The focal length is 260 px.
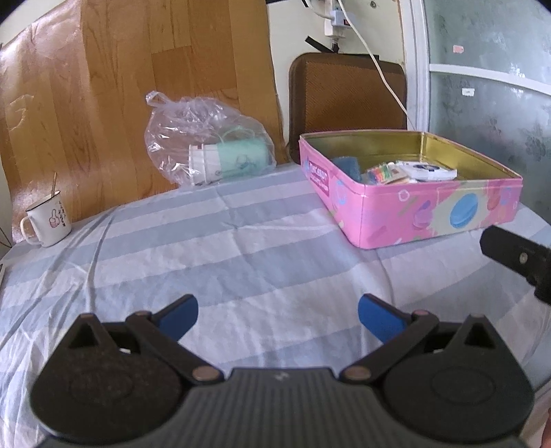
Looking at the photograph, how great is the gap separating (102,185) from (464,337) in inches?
25.31

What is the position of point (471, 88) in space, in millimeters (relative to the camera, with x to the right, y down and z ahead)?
(465, -358, 421)

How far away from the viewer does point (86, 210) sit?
473 mm

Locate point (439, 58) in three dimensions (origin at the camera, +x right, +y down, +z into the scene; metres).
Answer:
(0.427, -0.478, 0.471)

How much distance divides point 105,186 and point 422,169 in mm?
633

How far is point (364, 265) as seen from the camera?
0.768ft

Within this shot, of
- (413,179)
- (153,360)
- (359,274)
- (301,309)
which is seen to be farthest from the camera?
(413,179)

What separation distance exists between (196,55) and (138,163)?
269 millimetres

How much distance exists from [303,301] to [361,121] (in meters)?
0.566

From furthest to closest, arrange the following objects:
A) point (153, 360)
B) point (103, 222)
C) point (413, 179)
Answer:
point (103, 222), point (413, 179), point (153, 360)

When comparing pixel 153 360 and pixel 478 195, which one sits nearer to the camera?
pixel 153 360

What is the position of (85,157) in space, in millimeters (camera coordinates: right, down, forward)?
(-450, -177, 440)

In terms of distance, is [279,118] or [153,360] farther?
[279,118]

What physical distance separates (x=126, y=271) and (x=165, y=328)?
0.689ft

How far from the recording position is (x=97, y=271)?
0.846ft

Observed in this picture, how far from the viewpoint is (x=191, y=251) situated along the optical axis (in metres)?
0.277

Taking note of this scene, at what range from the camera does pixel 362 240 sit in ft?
0.826

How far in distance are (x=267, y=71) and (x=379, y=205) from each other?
0.451 meters

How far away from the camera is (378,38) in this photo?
52.1cm

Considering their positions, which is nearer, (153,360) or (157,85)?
(153,360)

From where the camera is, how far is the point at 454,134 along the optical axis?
0.538 metres

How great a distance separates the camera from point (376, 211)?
9.15 inches

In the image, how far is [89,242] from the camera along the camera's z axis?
328mm
